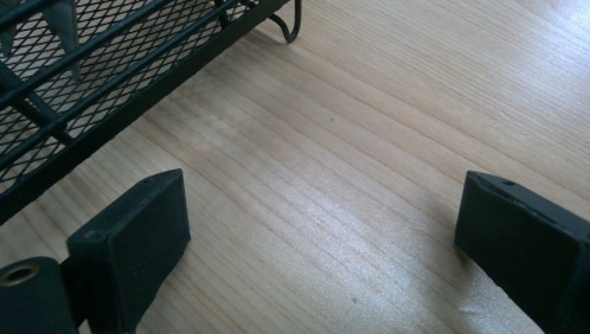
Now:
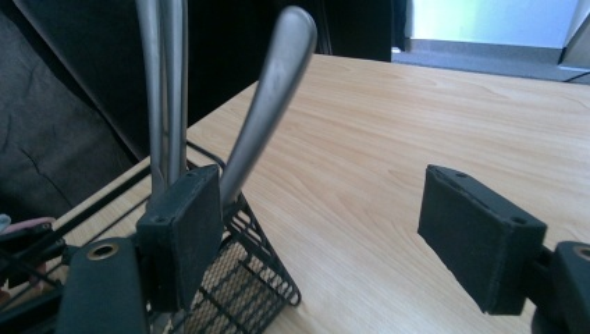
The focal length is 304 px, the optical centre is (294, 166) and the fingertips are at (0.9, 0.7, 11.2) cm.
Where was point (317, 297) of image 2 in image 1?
[326, 33]
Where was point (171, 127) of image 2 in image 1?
out of view
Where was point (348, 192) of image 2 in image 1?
out of view
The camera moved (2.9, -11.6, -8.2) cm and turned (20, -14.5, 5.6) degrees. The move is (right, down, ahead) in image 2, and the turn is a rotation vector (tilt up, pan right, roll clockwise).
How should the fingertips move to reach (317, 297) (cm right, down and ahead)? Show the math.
In image 1: (326, 33)
Lens distortion: small
With the camera's turn undone = (326, 33) rotated by (-20, 14.5, -5.6) degrees = (394, 137)
Disparity in y = 137 - 297 = -160 px
Pixels from centre = 137 - 166 = -29 px
Depth = (focal length * move down - pixels from centre * move ahead) / disparity = (304 * (-11.6) - (-29) * (-8.2)) / (-160) = (-3526.4 - 237.8) / (-160) = -3764.2 / (-160) = 23.5 cm
Right of the camera = (x - centre x) * depth / focal length = (317 - 294) * 23.5 / 304 = 1.8 cm
Down from the camera = (y - centre y) * depth / focal length = (297 - 166) * 23.5 / 304 = 10.1 cm
From the fingertips = (right, down, depth) - fingertips = (1.8, 10.1, 23.5) - (0.9, 0.7, 11.2) = (0.9, 9.4, 12.3) cm
Between the fingers? no
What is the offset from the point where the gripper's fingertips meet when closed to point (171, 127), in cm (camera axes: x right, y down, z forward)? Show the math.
In image 1: out of view, so can't triangulate
Depth ≈ 15.5 cm
Right of the camera = (x - centre x) * depth / focal length = (171 - 294) * 15.5 / 304 = -6.3 cm
Down from the camera = (y - centre y) * depth / focal length = (127 - 166) * 15.5 / 304 = -2.0 cm
From the fingertips = (right, down, depth) - fingertips = (-6.3, -2.0, 15.5) - (0.9, 0.7, 11.2) = (-7.2, -2.7, 4.3) cm
Between the fingers? no
